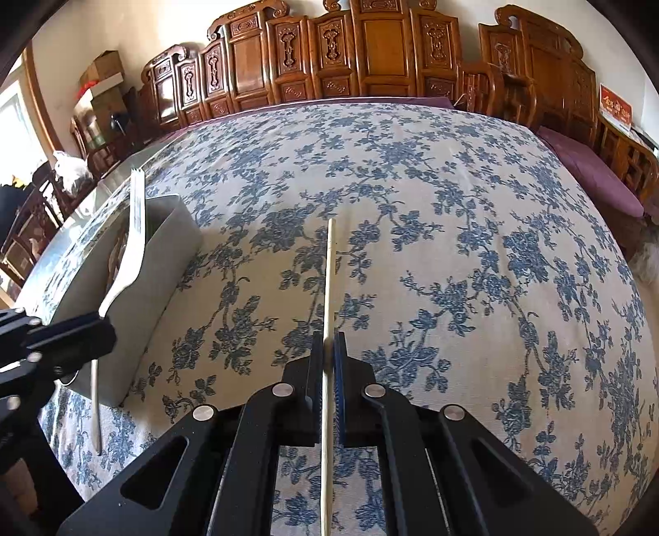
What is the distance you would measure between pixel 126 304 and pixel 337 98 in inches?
45.42

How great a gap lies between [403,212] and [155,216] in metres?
0.274

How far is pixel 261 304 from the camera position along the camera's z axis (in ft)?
0.603

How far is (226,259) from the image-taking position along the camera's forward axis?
0.714 ft

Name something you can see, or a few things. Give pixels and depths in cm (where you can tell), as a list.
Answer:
- fork (136,231)
- pale chopstick (328,280)
- blue floral cloth (453,248): 19.1 cm

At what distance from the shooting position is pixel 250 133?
449 mm

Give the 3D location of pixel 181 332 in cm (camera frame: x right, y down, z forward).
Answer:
(-11.8, 4.4, 17.6)

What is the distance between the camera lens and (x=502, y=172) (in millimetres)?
259

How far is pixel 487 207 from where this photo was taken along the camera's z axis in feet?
0.715

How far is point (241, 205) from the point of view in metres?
0.270

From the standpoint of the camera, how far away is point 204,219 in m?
0.268

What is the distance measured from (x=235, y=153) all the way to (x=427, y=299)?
395 millimetres

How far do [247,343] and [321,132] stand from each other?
37.1 centimetres

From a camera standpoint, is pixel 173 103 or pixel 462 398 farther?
pixel 173 103

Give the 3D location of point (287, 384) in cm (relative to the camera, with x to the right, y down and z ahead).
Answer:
(-1.4, 3.6, 8.1)

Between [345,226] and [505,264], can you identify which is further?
[345,226]

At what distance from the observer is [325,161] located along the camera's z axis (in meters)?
0.309

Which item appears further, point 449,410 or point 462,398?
point 462,398
